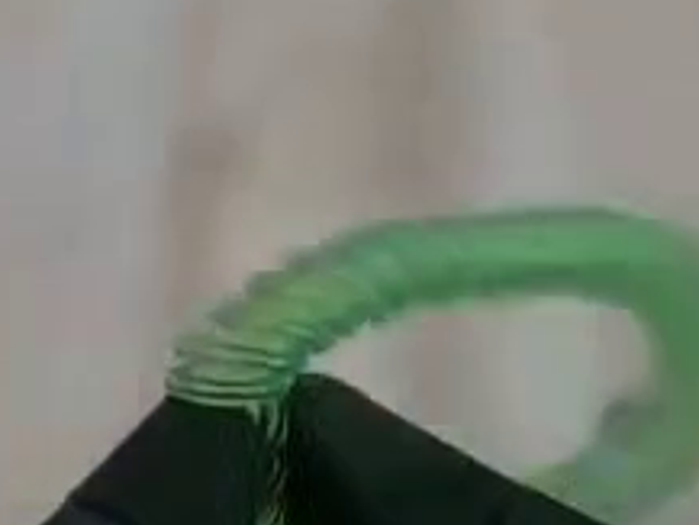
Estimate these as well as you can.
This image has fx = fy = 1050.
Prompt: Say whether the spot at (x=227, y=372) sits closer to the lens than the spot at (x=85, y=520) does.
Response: no

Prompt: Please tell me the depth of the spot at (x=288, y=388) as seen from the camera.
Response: 3.9 inches

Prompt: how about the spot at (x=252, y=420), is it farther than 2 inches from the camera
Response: yes

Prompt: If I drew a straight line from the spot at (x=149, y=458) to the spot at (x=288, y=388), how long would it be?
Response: 0.8 inches

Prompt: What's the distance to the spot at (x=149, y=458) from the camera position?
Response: 3.1 inches

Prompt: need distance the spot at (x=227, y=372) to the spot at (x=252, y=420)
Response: 0.3 inches

